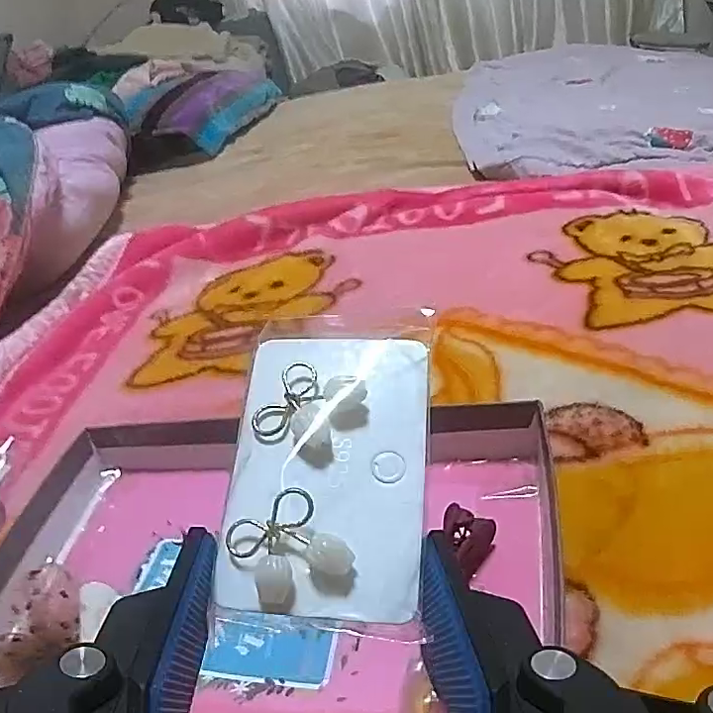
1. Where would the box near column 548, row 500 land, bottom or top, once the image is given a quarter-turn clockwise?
bottom
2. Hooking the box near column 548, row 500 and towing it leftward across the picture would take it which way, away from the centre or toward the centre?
toward the centre
